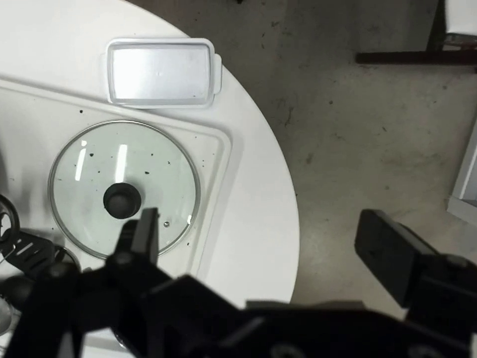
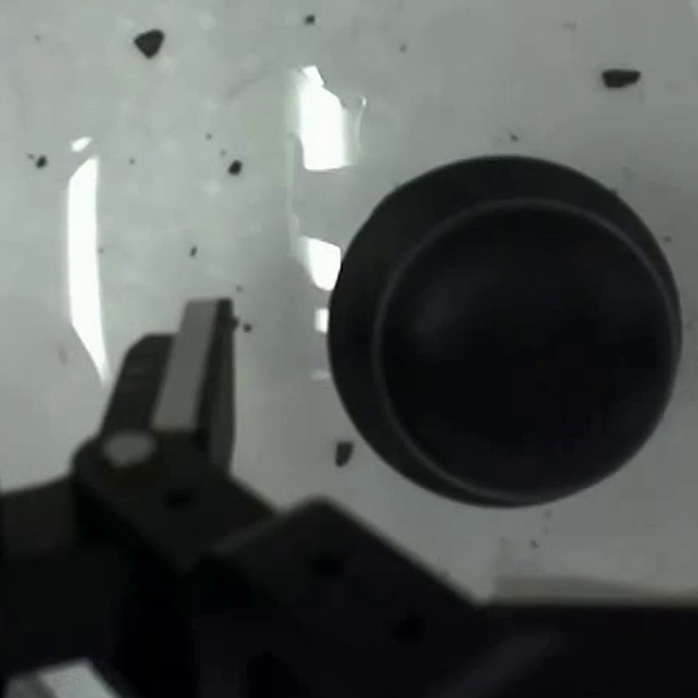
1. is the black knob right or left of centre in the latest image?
Right.
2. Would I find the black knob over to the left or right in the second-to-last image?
Left.
